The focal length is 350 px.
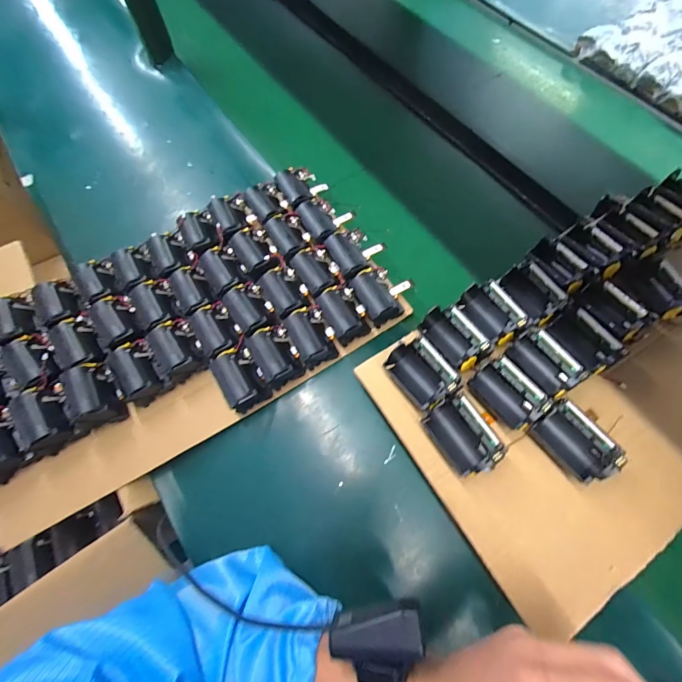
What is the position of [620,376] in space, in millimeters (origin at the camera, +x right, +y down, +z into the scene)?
(311, 39, 389)

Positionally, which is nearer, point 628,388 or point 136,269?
point 628,388

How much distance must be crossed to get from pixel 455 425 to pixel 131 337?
387mm

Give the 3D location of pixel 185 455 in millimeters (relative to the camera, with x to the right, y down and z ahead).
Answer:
(-181, 134, 408)

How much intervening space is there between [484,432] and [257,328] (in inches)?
10.93

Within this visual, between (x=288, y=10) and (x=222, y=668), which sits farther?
(x=288, y=10)

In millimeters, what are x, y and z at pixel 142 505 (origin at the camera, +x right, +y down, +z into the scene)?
(-217, 181, 384)

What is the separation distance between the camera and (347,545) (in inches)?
15.29

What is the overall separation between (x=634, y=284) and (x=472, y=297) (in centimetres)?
19.9

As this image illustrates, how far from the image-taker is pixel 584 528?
328mm

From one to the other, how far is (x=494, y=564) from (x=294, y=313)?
0.328 metres

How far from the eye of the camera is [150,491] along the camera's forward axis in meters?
0.390

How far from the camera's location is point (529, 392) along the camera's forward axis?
0.358m

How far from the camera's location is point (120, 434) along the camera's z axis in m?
0.422

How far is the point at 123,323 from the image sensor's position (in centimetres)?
42.8

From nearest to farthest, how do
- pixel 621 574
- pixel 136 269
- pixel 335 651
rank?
1. pixel 335 651
2. pixel 621 574
3. pixel 136 269

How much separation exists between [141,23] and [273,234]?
0.479m

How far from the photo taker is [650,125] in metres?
0.642

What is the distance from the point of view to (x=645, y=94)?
63.6 cm

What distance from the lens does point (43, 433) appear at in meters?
0.365

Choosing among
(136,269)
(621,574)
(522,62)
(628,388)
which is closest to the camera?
(621,574)

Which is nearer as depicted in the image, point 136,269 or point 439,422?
point 439,422

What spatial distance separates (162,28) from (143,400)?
656 millimetres
